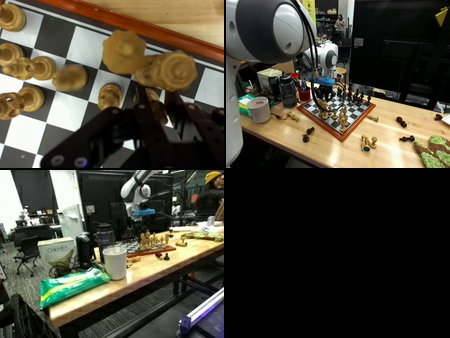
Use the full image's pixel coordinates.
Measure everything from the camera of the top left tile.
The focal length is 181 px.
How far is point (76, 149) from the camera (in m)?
0.09
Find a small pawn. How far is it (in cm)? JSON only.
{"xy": [111, 92], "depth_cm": 17.2}
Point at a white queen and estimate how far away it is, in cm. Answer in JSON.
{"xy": [169, 70], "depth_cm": 11.1}
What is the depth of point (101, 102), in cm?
15.9
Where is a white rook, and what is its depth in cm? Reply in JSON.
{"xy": [153, 95], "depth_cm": 20.2}
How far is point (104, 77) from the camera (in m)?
0.21
